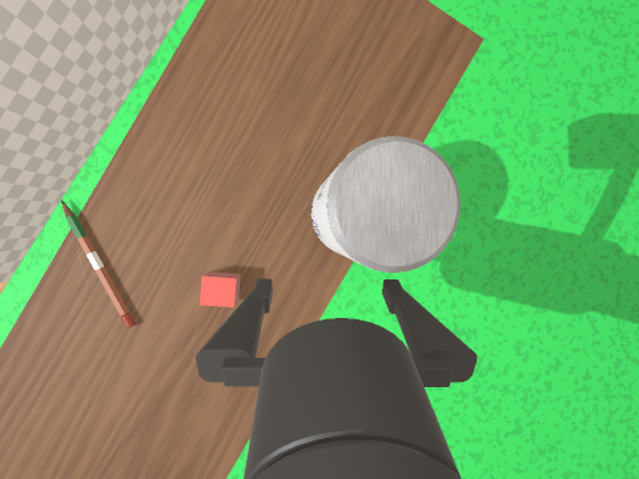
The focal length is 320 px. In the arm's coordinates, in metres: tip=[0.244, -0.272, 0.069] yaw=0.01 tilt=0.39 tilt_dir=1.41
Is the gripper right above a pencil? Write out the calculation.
Pencil: at (99, 266)
Where the gripper would land: (312, 265)
Gap right in the image ≈ -0.174 m
Gap up in the image ≈ 0.000 m
Image right, in the arm's axes = (cos(yaw), sin(yaw)) = (cos(0.01), sin(0.01)) = (1.000, 0.010)
Image up, in the arm's axes = (-sin(yaw), cos(yaw)) = (-0.010, 1.000)
Move = gap right × image right + gap up × image up = -0.174 × (1.000, 0.010) + 0.000 × (-0.010, 1.000) = (-0.174, -0.002) m
New position = tip + move = (0.244, -0.272) + (-0.174, -0.002) = (0.070, -0.274) m
Length of the move = √((-0.174)² + (-0.002)²) = 0.174 m
Lined up (within 0.02 m)? 0.174 ≥ 0.02, so no
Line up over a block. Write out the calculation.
Block: at (220, 289)
Where the gripper would land: (312, 265)
Gap right in the image ≈ -0.074 m
Gap up in the image ≈ -0.015 m
Image right, in the arm's axes = (cos(yaw), sin(yaw)) = (cos(0.01), sin(0.01)) = (1.000, 0.010)
Image up, in the arm's axes = (-sin(yaw), cos(yaw)) = (-0.010, 1.000)
Move = gap right × image right + gap up × image up = -0.074 × (1.000, 0.010) + (-0.015) × (-0.010, 1.000) = (-0.074, -0.016) m
New position = tip + move = (0.244, -0.272) + (-0.074, -0.016) = (0.170, -0.288) m
Length of the move = √((-0.074)² + (-0.016)²) = 0.076 m
Lined up to begin with (within 0.02 m)? 0.076 ≥ 0.02, so no
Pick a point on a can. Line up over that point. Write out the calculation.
Can: at (389, 205)
Where the gripper would land: (312, 265)
Gap right in the image ≈ 0.030 m
Gap up in the image ≈ 0.046 m
Image right, in the arm's axes = (cos(yaw), sin(yaw)) = (cos(0.01), sin(0.01)) = (1.000, 0.010)
Image up, in the arm's axes = (-sin(yaw), cos(yaw)) = (-0.010, 1.000)
Move = gap right × image right + gap up × image up = 0.030 × (1.000, 0.010) + 0.046 × (-0.010, 1.000) = (0.030, 0.046) m
New position = tip + move = (0.244, -0.272) + (0.030, 0.046) = (0.274, -0.226) m
Length of the move = √(0.030² + 0.046²) = 0.055 m
Lined up to begin with (within 0.02 m)? 0.055 ≥ 0.02, so no
